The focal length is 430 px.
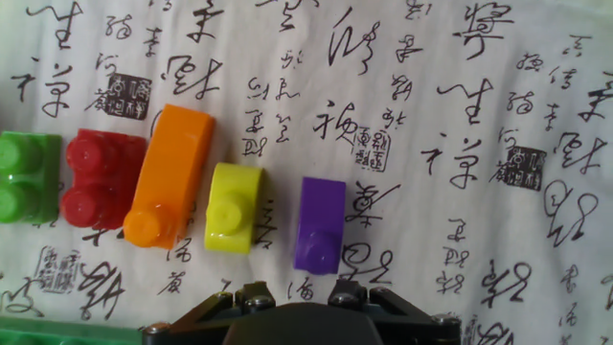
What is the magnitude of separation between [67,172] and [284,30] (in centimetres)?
18.7

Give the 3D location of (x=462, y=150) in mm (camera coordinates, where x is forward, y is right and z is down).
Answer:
(325, 115, -13)

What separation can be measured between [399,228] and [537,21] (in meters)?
0.186

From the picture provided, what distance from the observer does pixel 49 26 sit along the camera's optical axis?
1.007 ft

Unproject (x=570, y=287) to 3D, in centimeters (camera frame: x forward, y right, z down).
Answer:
(33.3, 20.0, 9.2)

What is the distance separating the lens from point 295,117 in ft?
1.045

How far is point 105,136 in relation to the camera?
269 mm

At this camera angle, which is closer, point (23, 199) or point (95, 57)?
point (23, 199)

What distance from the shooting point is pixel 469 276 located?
32.8 cm

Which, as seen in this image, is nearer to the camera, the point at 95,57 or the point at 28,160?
the point at 28,160

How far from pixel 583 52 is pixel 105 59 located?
1.159 feet

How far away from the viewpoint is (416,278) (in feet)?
1.074

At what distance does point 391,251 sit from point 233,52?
0.188 m

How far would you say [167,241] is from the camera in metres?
0.277

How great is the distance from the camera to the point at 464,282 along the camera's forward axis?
1.077 ft

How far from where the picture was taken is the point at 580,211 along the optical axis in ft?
1.087

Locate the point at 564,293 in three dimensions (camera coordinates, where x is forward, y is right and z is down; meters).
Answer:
(0.333, 0.196, 0.096)

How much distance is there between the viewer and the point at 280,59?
1.040 ft

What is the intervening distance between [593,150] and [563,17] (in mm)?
103

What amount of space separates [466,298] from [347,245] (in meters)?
0.099

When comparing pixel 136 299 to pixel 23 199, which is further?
pixel 136 299
